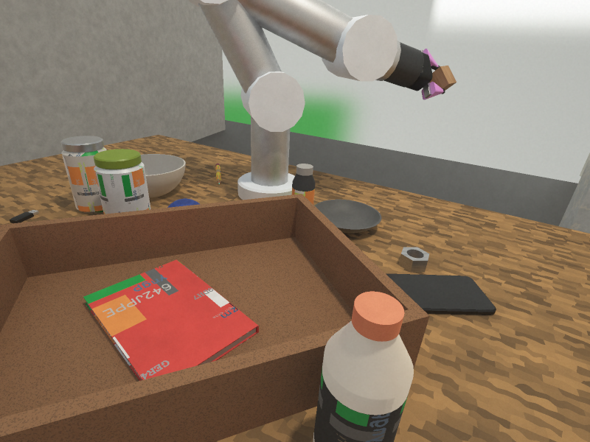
Prompt: Based on this photo, what's the distance between the bowl at pixel (349, 215) and point (406, 242)? I need it in centimetres. Roughly is fine. Write numbers in words.
Response: Twelve centimetres

Prompt: Between the jar at pixel (121, 180) and the bowl at pixel (349, 215), which is nearer the lens?
Response: The jar

Prompt: Is the block at pixel (443, 77) nearer than 120 centimetres to the camera or not? (yes/no)
Response: Yes

Prompt: The book at pixel (169, 320) — depth? I need it in centimetres. Roughly is fine. Write numbers in words.
Response: Thirty-seven centimetres

Prompt: How far do you reckon the block at pixel (443, 77) is from the book at pixel (169, 320)? I need it in centimetres. Roughly is fine. Write numbers in words.
Response: Sixty-nine centimetres

Prompt: How far away from the viewer does point (29, 346) sit? I need it in centimetres. Roughly is fine. Write numbers in words.
Response: Thirty-four centimetres

Prompt: Let me know the depth of point (397, 364). I need it in centimetres. Roughly is fine. Write numbers in words.
Response: Twenty centimetres

